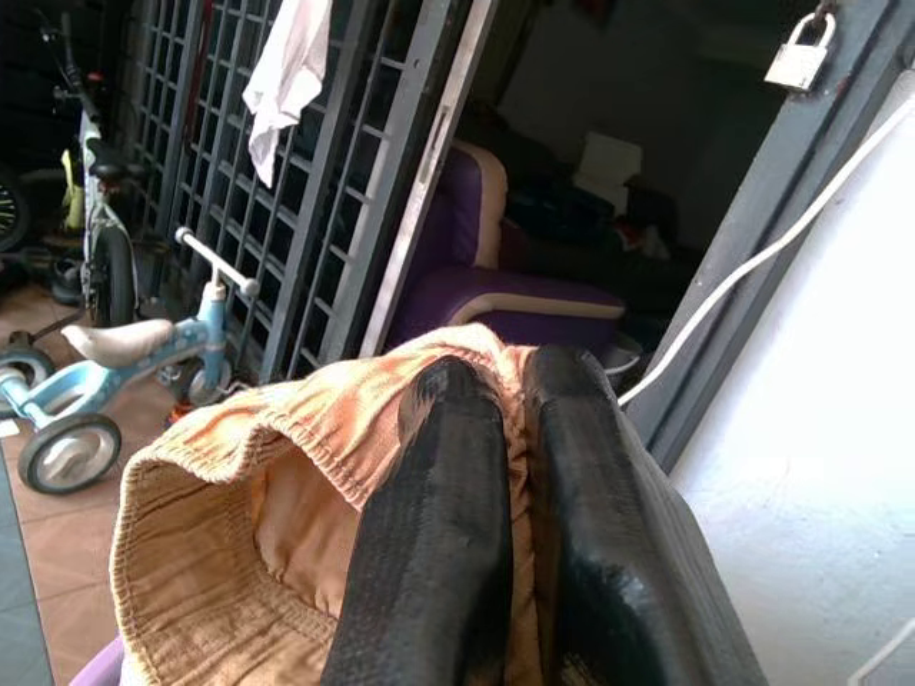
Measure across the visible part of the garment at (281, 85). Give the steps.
Actual size ≈ 13.7 cm
Edge pixels: (251, 73), (312, 99)
Size in the image = √((312 - 251)² + (99 - 73)²) = 66 px
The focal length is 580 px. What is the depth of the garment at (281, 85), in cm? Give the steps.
Depth = focal length · actual size / size in the image = 580 · 13.7 / 66 = 120.4 cm
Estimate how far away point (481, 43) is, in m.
1.168
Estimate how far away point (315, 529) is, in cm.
12.7
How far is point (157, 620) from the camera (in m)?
0.112
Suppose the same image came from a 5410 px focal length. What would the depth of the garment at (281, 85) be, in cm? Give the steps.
Depth = focal length · actual size / size in the image = 5410 · 13.7 / 66 = 1123.0 cm
